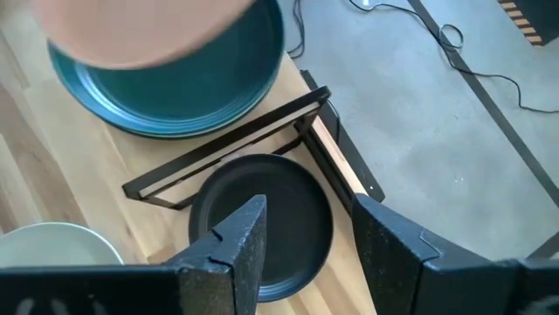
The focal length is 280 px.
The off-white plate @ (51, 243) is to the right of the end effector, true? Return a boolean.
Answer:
False
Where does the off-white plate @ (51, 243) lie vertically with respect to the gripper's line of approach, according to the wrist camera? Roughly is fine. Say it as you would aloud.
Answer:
Down by seventeen centimetres
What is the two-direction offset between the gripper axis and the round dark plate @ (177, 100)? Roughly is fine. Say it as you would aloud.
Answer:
Left by eleven centimetres / up by one centimetre
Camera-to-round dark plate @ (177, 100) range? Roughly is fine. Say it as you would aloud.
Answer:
Twenty-six centimetres
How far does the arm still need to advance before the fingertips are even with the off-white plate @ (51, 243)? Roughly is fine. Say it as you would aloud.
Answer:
Twenty centimetres
